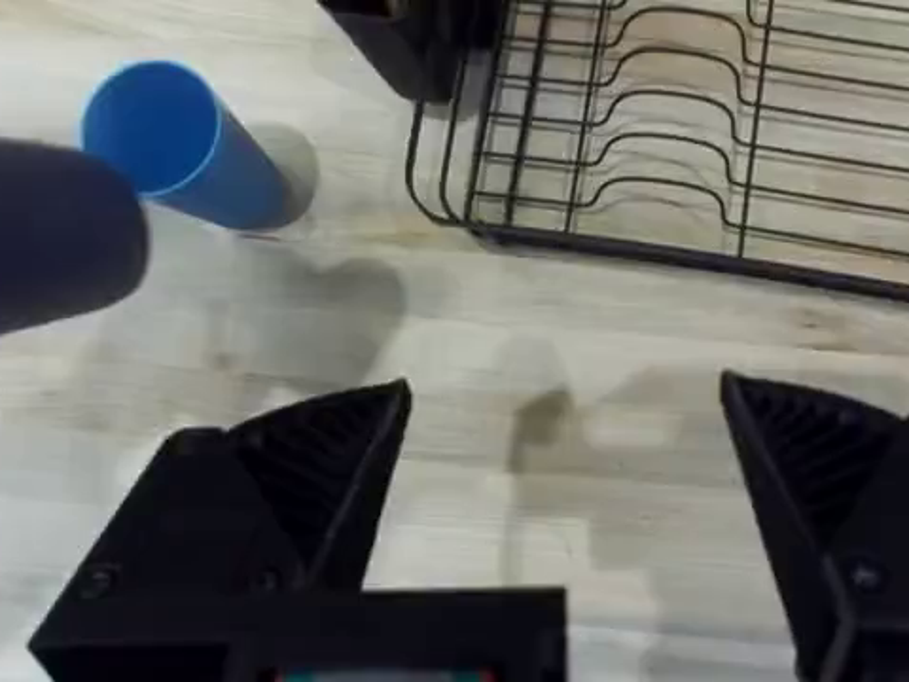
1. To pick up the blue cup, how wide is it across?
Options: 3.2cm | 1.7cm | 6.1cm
6.1cm
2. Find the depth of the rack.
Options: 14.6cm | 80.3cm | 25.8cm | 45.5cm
45.5cm
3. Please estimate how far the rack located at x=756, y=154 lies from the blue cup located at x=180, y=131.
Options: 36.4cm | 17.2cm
36.4cm
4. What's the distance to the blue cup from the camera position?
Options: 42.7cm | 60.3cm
42.7cm
